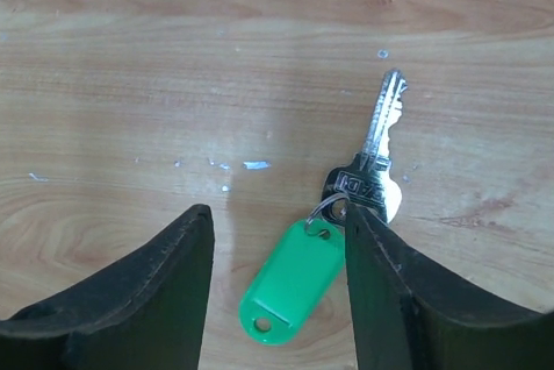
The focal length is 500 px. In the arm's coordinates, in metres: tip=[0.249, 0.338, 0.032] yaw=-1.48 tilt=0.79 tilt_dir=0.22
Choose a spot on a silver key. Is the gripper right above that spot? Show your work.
Silver key: pixel (361, 178)
Where the gripper would land: (269, 206)
Offset right in the image ≈ 0.031 m
Offset up in the image ≈ 0.009 m
Image right, in the arm's axes = (cos(yaw), sin(yaw)) = (cos(-1.48), sin(-1.48)) = (0.091, -0.996)
Image up, in the arm's axes = (-sin(yaw), cos(yaw)) = (0.996, 0.091)
Move = offset right × image right + offset up × image up = 0.031 × (0.091, -0.996) + 0.009 × (0.996, 0.091) = (0.012, -0.030) m
New position = tip + move = (0.249, 0.338) + (0.012, -0.030) = (0.261, 0.308) m
Length of the move = √(0.012² + (-0.030)²) = 0.032 m
Lined up (within 0.02 m)? 0.032 ≥ 0.02, so no
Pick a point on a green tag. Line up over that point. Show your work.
Green tag: pixel (307, 260)
Where the gripper would land: (269, 206)
Offset right in the image ≈ 0.012 m
Offset up in the image ≈ -0.017 m
Image right, in the arm's axes = (cos(yaw), sin(yaw)) = (cos(-1.48), sin(-1.48)) = (0.091, -0.996)
Image up, in the arm's axes = (-sin(yaw), cos(yaw)) = (0.996, 0.091)
Move = offset right × image right + offset up × image up = 0.012 × (0.091, -0.996) + (-0.017) × (0.996, 0.091) = (-0.016, -0.013) m
New position = tip + move = (0.249, 0.338) + (-0.016, -0.013) = (0.233, 0.325) m
Length of the move = √((-0.016)² + (-0.013)²) = 0.021 m
Lined up before the move (within 0.02 m)? 0.021 ≥ 0.02, so no
